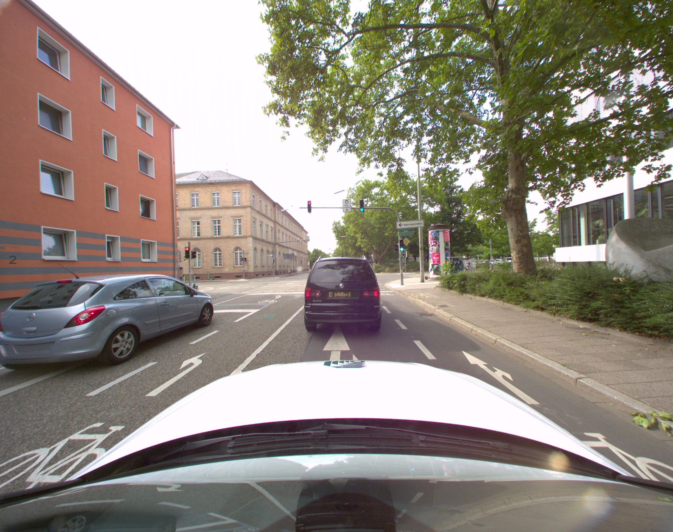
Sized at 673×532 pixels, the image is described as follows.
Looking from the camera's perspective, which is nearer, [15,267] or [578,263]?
[578,263]

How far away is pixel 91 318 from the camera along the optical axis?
3761 mm

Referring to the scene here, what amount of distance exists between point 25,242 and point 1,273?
4.49 feet

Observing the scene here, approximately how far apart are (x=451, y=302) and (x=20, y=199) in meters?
16.8

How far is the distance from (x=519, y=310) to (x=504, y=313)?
0.53 metres

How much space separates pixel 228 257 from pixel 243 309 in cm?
2916

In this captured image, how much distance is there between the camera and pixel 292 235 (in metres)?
62.9

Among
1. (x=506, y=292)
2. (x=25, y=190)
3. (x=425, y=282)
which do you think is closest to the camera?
(x=506, y=292)

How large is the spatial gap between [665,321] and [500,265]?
21.6 ft

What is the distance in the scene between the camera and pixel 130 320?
4.32m

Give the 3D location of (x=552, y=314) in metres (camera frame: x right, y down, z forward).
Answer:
(5.12, 1.12, 5.90)

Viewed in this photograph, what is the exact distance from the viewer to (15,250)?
981 cm

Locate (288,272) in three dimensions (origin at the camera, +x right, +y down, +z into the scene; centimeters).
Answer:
(-1083, 133, 5694)

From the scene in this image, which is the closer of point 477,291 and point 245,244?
point 477,291

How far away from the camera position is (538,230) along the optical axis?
40.4 m

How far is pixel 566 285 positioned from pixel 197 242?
3941 centimetres

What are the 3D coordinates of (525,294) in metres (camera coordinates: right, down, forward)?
(5.29, 0.78, 6.97)

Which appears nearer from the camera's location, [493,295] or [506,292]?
[506,292]

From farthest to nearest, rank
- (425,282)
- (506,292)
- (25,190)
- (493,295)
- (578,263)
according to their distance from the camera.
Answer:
(425,282) → (25,190) → (493,295) → (506,292) → (578,263)

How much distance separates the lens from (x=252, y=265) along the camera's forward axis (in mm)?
35820

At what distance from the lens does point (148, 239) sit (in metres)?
16.3

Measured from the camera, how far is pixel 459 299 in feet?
30.3

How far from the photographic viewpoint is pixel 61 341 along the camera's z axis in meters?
3.54
